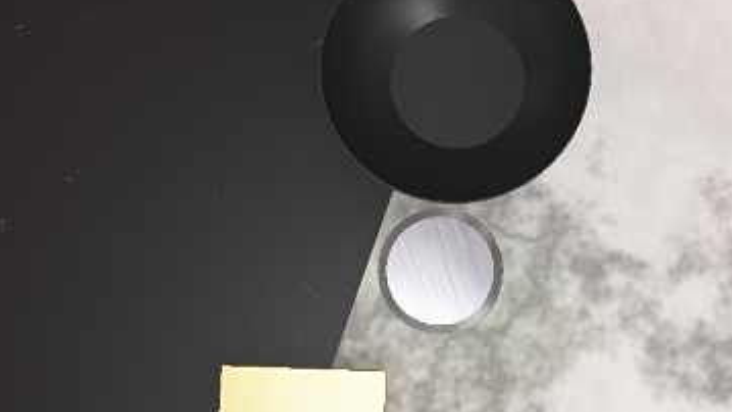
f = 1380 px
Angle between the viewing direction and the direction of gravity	7°
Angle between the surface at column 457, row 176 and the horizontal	46°
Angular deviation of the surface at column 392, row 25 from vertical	50°
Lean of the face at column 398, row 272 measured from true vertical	89°
